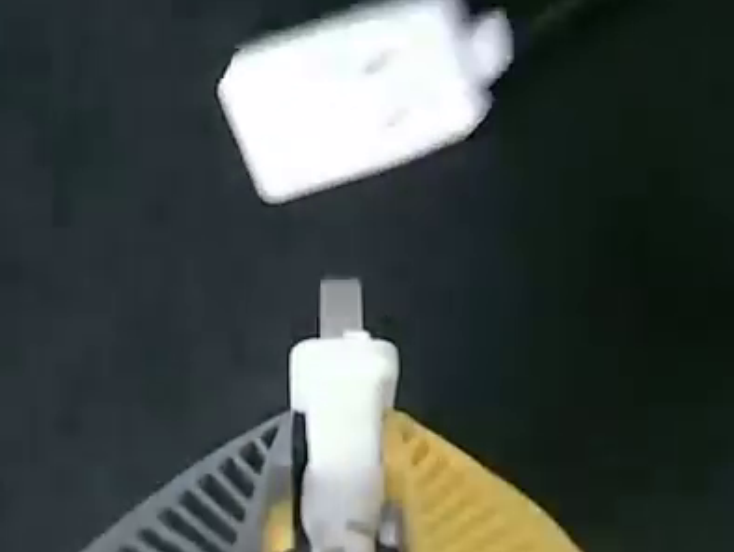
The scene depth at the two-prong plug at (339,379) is 124 millimeters.
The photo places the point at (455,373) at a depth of 218 millimeters.
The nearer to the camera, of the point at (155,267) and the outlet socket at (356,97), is the outlet socket at (356,97).
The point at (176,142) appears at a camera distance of 204 millimeters.
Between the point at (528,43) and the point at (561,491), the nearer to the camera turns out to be the point at (528,43).
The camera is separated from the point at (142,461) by 226 millimeters.
